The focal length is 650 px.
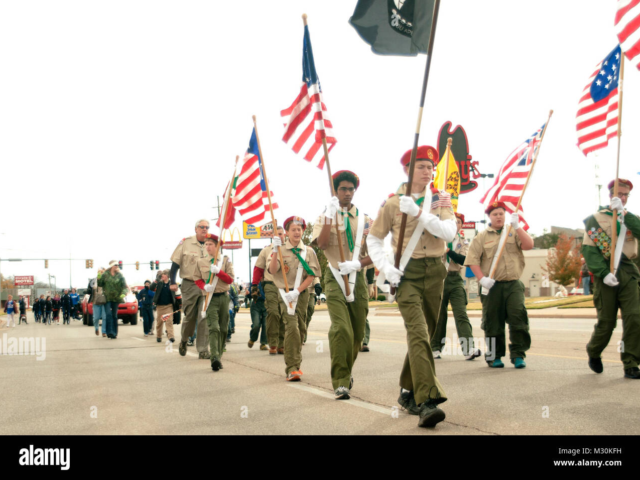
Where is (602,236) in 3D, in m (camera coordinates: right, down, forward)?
(3.16, -0.04, 7.31)

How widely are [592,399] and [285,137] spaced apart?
4.00 metres

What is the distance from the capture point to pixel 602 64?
26.0 feet

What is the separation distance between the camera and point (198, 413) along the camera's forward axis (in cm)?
568

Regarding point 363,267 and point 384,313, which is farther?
point 384,313

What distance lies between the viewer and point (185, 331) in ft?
35.1

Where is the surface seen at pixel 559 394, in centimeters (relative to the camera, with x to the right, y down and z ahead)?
(221, 142, 602)

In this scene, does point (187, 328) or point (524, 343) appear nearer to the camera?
point (524, 343)

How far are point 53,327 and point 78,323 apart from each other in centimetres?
562

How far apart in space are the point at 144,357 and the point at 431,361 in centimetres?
789

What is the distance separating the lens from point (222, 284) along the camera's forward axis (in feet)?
31.3

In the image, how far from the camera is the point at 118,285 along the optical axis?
17.9m

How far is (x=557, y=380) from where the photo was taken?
6901mm

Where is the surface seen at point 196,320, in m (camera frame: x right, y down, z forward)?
(-2.01, 1.30, 10.66)

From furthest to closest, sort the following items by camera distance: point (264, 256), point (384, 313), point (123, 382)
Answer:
point (384, 313), point (264, 256), point (123, 382)

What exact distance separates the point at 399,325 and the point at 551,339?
8.97 m

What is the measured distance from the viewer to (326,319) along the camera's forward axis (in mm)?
28281

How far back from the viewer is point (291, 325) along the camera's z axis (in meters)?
8.04

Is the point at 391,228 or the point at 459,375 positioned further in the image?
the point at 459,375

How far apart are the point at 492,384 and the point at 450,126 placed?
25.0m

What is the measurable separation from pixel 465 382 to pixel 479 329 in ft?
32.8

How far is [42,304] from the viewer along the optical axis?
141 ft
